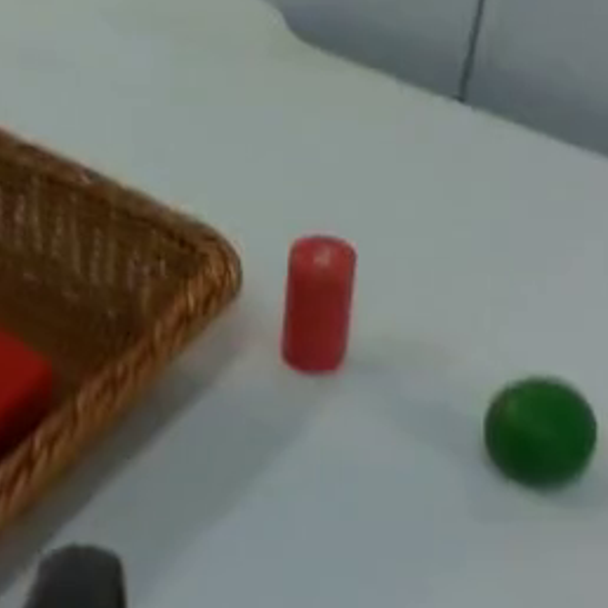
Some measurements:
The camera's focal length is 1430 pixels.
**Suppose the green ball moved straight down the image without any sideways drift. Would it end up in the left half of the frame?**
No.

**If this photo were cropped to just its right half, would most of the green ball survive the crop?**
Yes.

